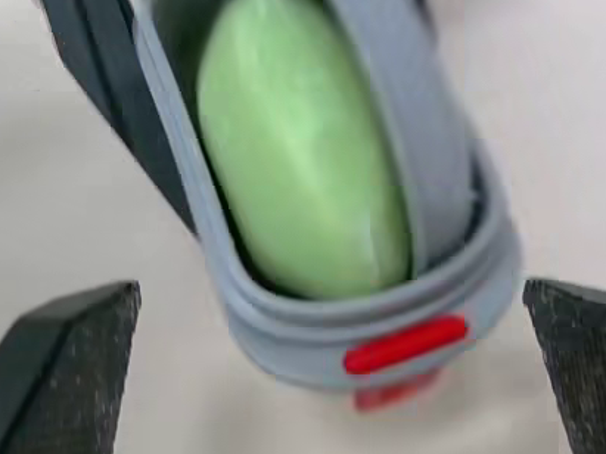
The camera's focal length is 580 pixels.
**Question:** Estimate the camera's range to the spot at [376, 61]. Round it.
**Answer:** 8 cm or so.

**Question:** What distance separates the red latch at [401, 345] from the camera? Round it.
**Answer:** Close to 8 cm.

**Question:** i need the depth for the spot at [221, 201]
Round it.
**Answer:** Somewhere near 9 cm.

